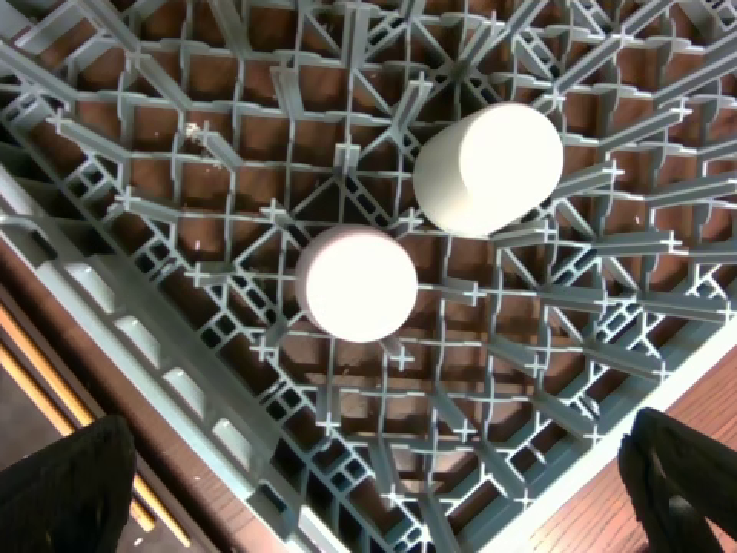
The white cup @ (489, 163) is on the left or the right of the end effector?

Right

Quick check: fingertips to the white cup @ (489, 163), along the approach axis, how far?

Roughly 187mm

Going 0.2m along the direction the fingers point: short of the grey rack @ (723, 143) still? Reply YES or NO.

YES

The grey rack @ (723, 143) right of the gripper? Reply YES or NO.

YES

